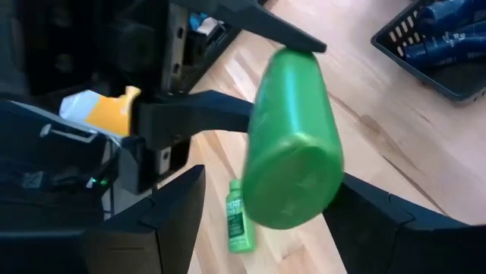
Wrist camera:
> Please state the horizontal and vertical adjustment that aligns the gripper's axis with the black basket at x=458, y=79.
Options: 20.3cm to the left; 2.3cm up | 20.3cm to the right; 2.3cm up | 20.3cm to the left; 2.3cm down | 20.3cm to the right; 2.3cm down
20.3cm to the right; 2.3cm up
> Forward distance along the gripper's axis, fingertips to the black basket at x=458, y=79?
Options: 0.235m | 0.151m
0.151m
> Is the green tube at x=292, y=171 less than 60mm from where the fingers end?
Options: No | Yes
Yes
